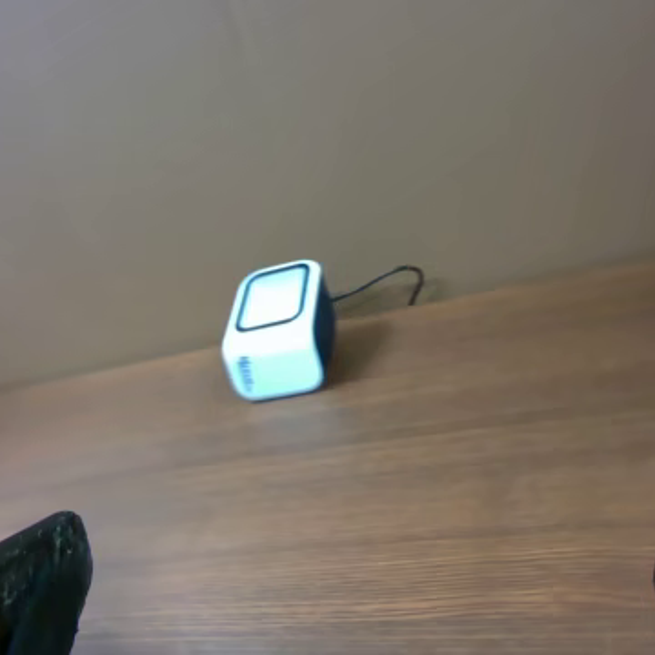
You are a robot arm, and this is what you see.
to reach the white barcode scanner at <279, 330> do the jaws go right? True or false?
False
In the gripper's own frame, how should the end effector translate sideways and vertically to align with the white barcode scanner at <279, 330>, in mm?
87 millimeters left, 153 millimeters down.
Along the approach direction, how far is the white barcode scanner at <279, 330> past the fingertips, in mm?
410 millimeters forward.
